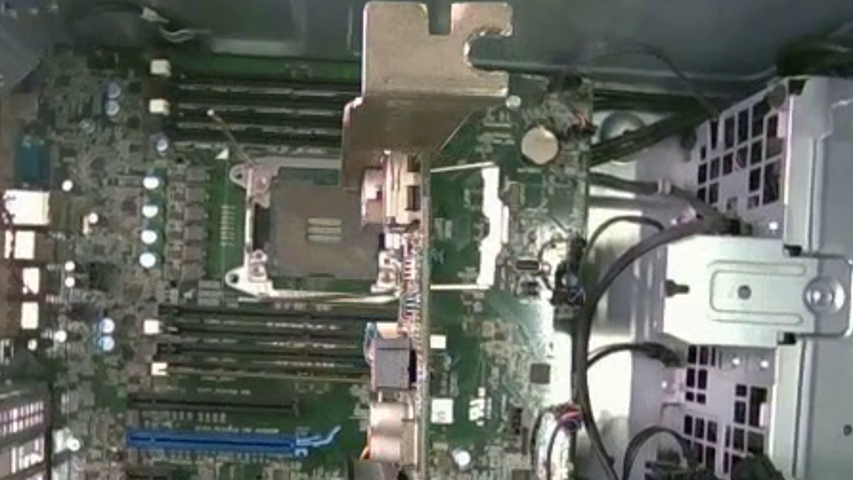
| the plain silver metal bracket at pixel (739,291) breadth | 4.8 cm |
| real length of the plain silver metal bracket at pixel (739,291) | 8.4 cm |
